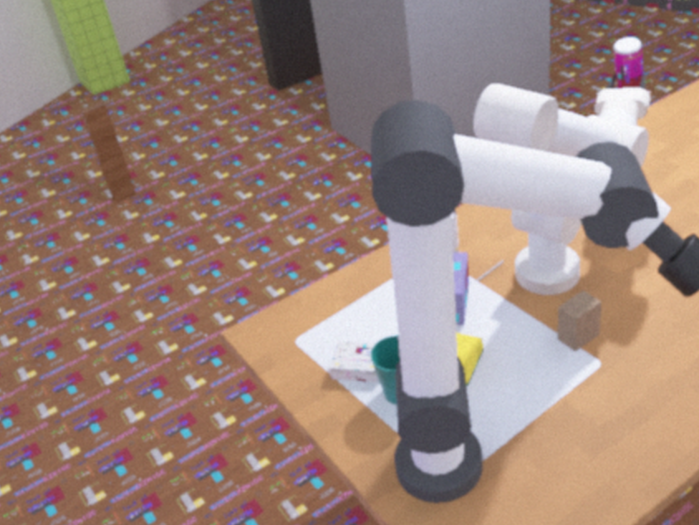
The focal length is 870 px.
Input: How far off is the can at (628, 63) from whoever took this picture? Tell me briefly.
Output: The can at (628, 63) is at a depth of 1.63 meters.
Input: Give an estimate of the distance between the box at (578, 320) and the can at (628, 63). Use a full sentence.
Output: The distance of the box at (578, 320) from the can at (628, 63) is about 0.53 meters.
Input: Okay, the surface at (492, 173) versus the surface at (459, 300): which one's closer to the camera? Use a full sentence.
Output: Between the surface at (492, 173) and the surface at (459, 300), the one closer to the camera is the surface at (492, 173).
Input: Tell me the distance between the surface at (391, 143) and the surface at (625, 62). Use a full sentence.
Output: The surface at (391, 143) and the surface at (625, 62) sit about 0.87 meters from each other.
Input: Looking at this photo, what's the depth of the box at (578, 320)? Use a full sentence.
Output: The camera's distance to the box at (578, 320) comes out to 1.44 meters.
